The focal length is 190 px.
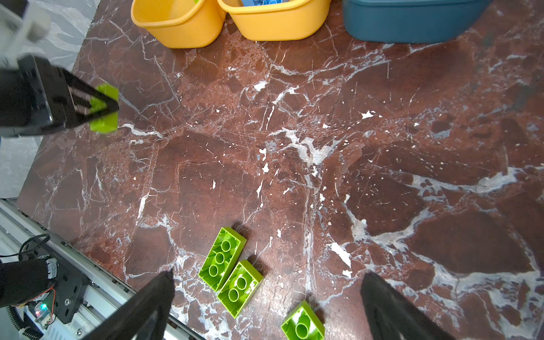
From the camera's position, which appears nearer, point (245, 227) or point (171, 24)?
point (245, 227)

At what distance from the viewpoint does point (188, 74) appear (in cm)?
35.3

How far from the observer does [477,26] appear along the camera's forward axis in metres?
0.217

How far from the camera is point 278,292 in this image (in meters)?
0.229

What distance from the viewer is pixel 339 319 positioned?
204mm

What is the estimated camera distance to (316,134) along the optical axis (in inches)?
9.94

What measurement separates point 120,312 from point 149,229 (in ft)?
0.921

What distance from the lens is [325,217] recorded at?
9.00 inches

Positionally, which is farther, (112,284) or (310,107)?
(112,284)

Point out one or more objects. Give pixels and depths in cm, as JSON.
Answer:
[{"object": "small green brick", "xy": [303, 323], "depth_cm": 19.4}]

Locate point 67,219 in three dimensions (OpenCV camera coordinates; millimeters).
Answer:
(-395, 89, 383)

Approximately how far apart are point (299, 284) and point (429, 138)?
0.211 metres

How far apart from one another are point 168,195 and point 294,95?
0.243m

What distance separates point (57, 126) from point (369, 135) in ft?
1.171

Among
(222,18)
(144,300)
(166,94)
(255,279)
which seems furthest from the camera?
(166,94)

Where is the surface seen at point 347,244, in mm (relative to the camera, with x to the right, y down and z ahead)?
(93, 77, 216)

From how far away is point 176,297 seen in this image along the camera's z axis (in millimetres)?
271

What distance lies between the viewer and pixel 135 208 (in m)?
0.329
